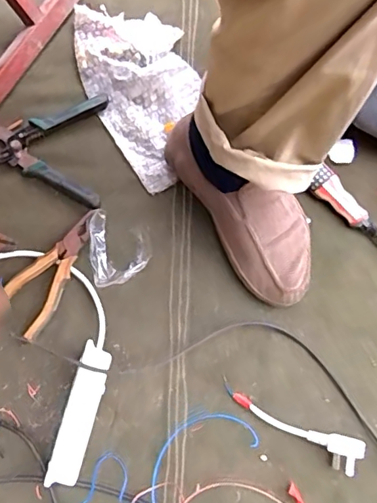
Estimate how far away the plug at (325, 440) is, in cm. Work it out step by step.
Edges: (224, 385), (363, 458)
Actual size ≈ 17.2 cm
Size in pixels = sqrt((363 - 224)^2 + (458 - 385)^2) = 157 px
Focal length ≈ 500 px
Depth = focal length * actual size / size in pixels = 500 * 17.2 / 157 = 54.8 cm
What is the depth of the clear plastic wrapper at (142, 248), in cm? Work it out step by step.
Edges: (100, 208), (100, 287)
Actual size ≈ 9.6 cm
Size in pixels = 287 - 208 = 79 px
Depth = focal length * actual size / size in pixels = 500 * 9.6 / 79 = 60.8 cm
